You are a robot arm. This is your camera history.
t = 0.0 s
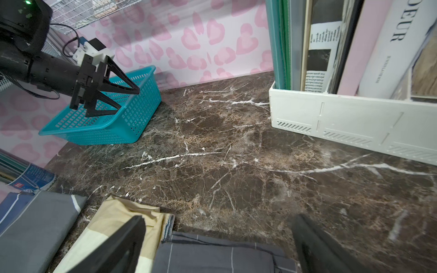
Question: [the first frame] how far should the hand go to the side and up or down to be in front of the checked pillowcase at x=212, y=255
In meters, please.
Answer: 0.007 to the left; 0.159 down

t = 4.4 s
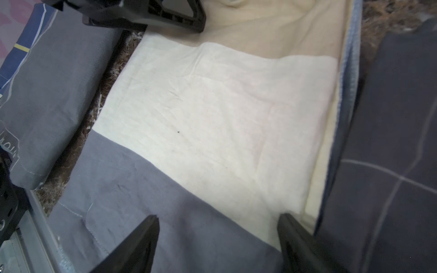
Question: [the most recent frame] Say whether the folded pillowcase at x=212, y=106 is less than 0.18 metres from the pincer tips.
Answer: Yes

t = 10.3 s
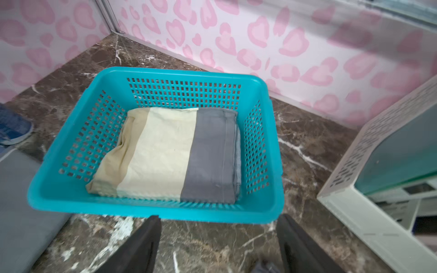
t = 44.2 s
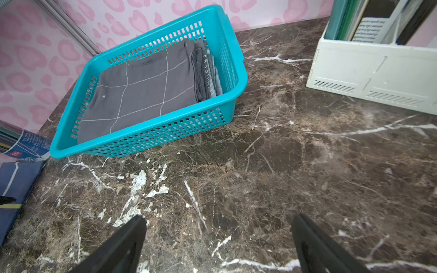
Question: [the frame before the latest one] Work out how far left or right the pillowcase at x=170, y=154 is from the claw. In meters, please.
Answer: 0.102 to the left

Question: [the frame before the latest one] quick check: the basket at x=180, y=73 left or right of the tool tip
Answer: left

